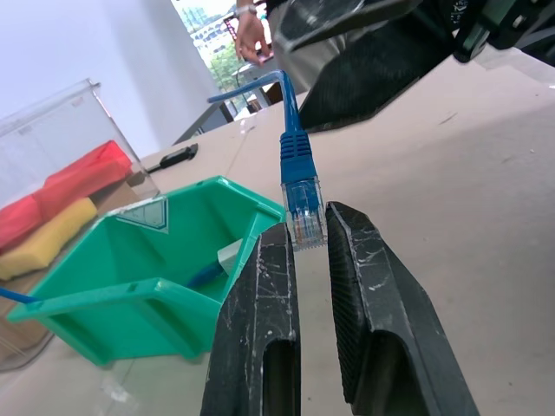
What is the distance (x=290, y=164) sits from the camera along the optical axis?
115mm

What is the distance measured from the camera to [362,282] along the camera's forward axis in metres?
0.064

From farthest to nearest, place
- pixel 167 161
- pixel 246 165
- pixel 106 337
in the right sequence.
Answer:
pixel 167 161 > pixel 246 165 > pixel 106 337

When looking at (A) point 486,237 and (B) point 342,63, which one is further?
(A) point 486,237

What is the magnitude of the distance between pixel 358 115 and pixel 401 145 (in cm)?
21.9

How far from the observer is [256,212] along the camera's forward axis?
0.258m

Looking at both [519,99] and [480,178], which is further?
[519,99]

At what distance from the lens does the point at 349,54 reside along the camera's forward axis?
0.139 metres

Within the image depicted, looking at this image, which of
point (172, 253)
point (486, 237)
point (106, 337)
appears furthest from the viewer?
point (172, 253)

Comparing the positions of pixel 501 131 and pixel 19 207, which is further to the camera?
pixel 19 207

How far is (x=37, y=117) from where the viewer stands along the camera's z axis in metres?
0.379

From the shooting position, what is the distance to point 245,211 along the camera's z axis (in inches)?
10.47

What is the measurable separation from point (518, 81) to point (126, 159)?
1.529 feet

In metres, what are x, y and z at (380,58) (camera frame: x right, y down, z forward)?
(0.042, -0.061, 0.138)

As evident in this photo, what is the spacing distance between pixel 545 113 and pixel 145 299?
329 mm

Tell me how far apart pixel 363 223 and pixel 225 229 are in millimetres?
210

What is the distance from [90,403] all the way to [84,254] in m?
0.110

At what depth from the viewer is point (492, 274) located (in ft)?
0.600

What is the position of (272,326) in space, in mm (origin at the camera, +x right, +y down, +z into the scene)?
(-1, 20, 59)

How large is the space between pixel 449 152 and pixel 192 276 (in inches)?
9.42

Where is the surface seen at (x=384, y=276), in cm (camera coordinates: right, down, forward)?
(2.0, 1.3, 6.5)

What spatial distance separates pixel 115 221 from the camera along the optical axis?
0.301 meters

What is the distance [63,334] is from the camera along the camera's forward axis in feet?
0.789
